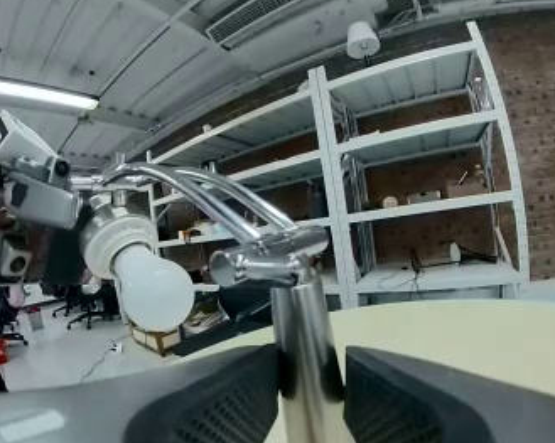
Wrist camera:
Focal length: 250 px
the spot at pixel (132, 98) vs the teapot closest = can't see any teapot
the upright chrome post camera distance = 10 centimetres
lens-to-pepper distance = not in this picture
